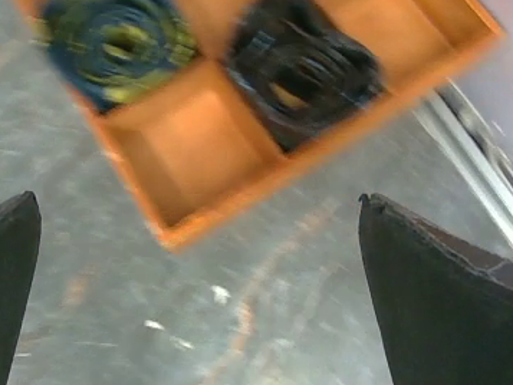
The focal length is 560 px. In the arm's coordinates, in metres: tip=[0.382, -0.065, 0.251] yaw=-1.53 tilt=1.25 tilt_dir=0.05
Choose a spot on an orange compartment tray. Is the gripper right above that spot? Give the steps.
Orange compartment tray: pixel (219, 213)
Going straight down, the gripper lands at: (215, 299)
Error right in the image ≈ 0.004 m
Error up in the image ≈ 0.045 m
Image right, in the arm's axes = (cos(yaw), sin(yaw)) = (cos(-1.53), sin(-1.53)) = (0.041, -0.999)
Image up, in the arm's axes = (-sin(yaw), cos(yaw)) = (0.999, 0.041)
Move = error right × image right + error up × image up = 0.004 × (0.041, -0.999) + 0.045 × (0.999, 0.041) = (0.045, -0.002) m
Target = tip + move = (0.382, -0.065) + (0.045, -0.002) = (0.427, -0.067) m
Length of the move = √(0.045² + (-0.002)²) = 0.045 m
Lined up (within 0.02 m)? 0.045 ≥ 0.02, so no
